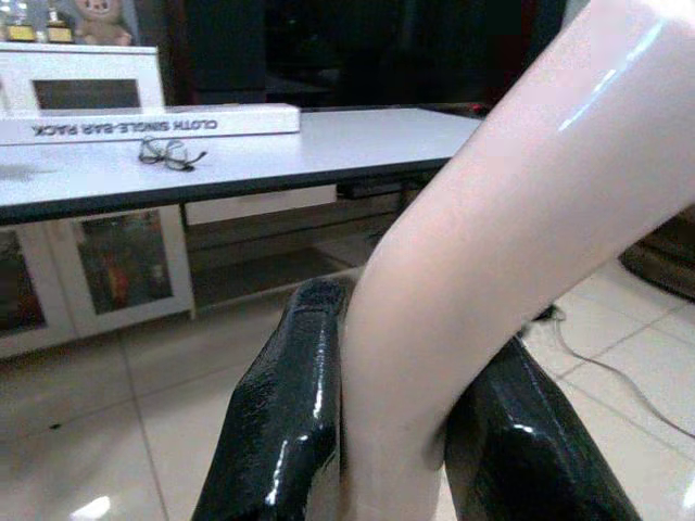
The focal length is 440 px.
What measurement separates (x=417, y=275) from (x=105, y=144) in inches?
33.63

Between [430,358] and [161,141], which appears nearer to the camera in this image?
[430,358]

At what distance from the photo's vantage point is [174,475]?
876 millimetres

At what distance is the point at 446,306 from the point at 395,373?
0.01 metres

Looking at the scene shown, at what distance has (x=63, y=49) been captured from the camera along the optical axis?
93.0 cm

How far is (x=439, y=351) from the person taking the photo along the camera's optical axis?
0.06m

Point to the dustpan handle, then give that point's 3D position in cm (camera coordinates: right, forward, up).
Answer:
[510, 228], at (2.1, 5.6, 0.4)

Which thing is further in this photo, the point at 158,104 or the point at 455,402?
the point at 158,104

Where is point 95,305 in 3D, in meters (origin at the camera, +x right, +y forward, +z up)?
(-0.669, 1.167, -0.133)

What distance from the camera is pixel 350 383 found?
0.222ft

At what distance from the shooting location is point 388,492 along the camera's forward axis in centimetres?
7.3

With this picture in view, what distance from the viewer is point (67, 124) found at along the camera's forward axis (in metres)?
0.77

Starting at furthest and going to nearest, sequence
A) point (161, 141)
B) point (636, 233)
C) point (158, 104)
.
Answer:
point (158, 104)
point (161, 141)
point (636, 233)

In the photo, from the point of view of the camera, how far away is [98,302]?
1.17 m

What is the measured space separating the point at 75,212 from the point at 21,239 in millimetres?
657

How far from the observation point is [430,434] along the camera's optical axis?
0.226 ft

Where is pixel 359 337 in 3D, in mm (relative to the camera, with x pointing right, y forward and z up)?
(2, 66, -12)

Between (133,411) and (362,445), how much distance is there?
111.3 cm
